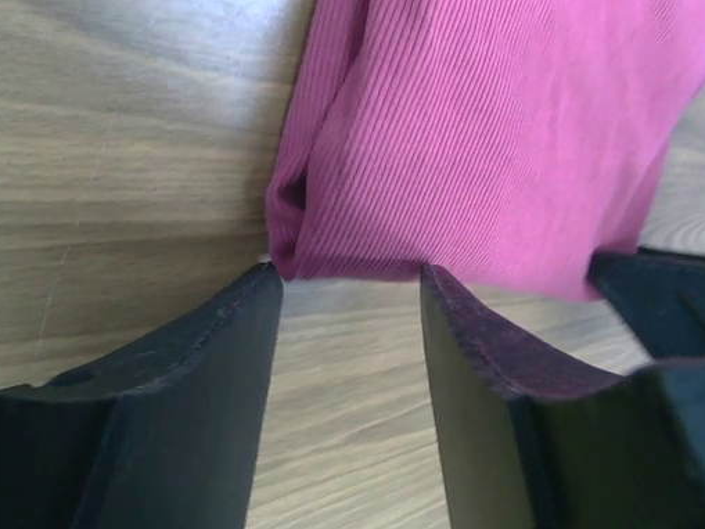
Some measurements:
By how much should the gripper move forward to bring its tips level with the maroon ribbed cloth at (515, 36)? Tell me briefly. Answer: 54 mm from the fingertips.
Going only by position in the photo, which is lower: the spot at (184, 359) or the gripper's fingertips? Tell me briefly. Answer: In the photo, the spot at (184, 359) appears lower than the gripper's fingertips.
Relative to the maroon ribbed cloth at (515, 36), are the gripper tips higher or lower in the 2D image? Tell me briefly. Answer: The gripper tips are lower in the 2D image.
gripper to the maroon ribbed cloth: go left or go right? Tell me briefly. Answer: Confirmed: right.
